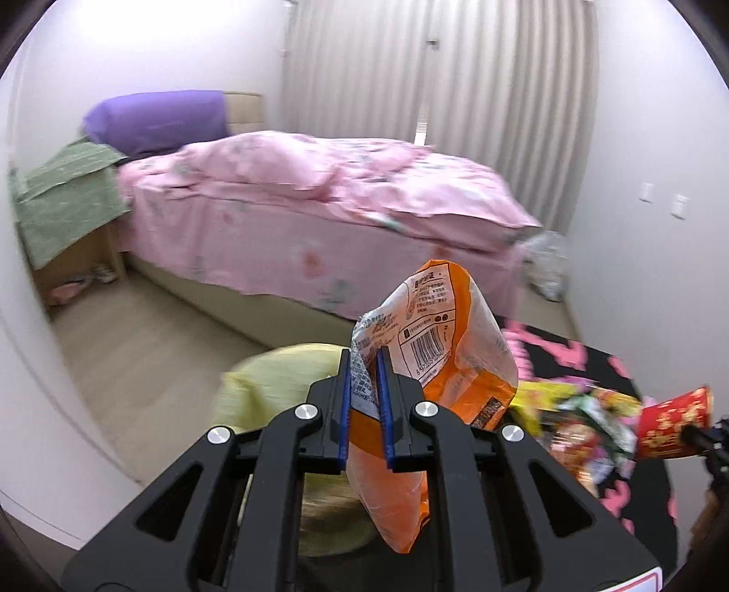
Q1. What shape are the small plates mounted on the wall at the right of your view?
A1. Rectangular

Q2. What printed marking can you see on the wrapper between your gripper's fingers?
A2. A black barcode

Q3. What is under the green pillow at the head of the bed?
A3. The pillow there is purple, not green; it rests on the bed.

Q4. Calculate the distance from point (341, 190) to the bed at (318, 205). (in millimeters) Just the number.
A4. 67

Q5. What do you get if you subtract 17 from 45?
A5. Subtracting 17 from 45 gives 28.

